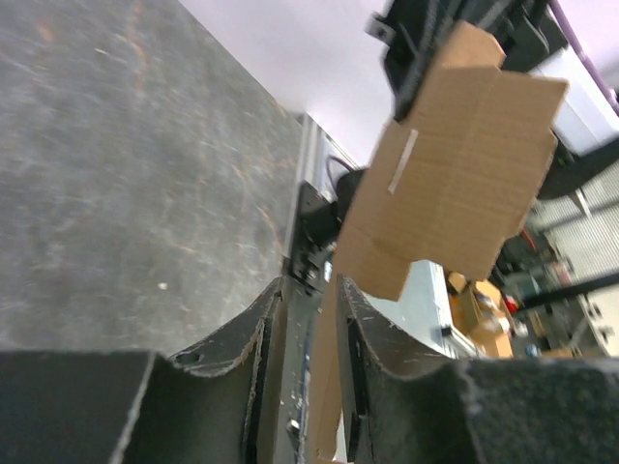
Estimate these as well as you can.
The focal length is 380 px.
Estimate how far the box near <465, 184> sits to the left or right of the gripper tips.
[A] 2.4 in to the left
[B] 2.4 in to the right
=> [B]
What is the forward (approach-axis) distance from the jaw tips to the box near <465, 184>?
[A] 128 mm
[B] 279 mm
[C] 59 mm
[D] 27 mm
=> [D]
